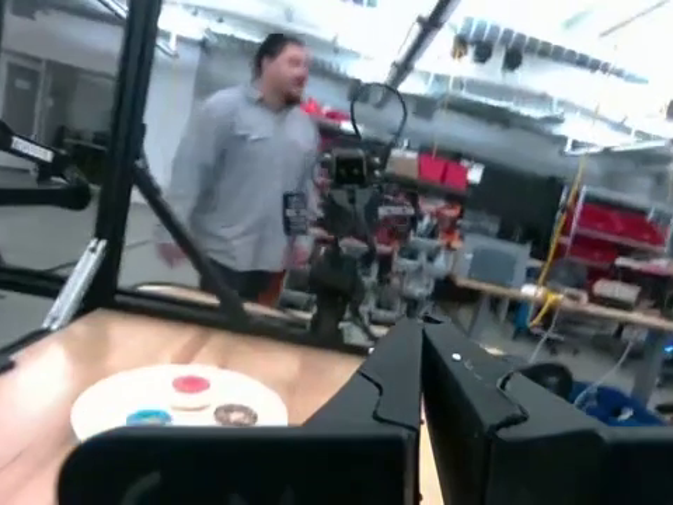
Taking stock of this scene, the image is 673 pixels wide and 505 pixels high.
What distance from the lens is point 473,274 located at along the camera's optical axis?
2297 mm

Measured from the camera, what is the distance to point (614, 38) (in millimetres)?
3504

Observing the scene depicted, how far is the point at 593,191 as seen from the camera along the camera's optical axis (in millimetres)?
4107

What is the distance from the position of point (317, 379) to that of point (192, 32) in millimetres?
4513

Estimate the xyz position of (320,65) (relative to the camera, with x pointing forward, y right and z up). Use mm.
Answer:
(4085, -135, 1674)

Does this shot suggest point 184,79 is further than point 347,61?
Yes

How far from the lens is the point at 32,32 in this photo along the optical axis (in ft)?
13.559

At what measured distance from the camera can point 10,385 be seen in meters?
0.477

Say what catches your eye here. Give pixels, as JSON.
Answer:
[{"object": "person", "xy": [254, 167]}]

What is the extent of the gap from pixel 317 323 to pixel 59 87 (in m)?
4.455

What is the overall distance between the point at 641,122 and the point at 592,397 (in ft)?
9.427

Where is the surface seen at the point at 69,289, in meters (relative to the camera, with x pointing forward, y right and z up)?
(0.656, -0.366, -0.051)

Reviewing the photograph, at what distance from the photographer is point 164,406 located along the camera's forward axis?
0.469 m

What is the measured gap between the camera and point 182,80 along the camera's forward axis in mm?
4425

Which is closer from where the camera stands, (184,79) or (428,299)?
(428,299)

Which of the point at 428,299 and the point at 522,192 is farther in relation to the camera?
the point at 522,192

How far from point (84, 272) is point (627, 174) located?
4.636 m

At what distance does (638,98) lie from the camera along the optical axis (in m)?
3.919
